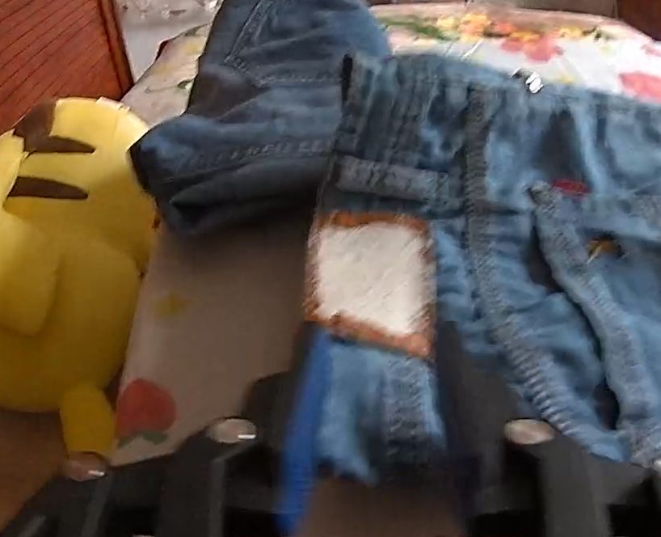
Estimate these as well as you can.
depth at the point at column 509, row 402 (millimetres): 86
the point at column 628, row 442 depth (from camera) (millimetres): 140
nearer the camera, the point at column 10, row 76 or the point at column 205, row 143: point at column 205, row 143
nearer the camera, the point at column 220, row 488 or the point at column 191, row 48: point at column 220, row 488
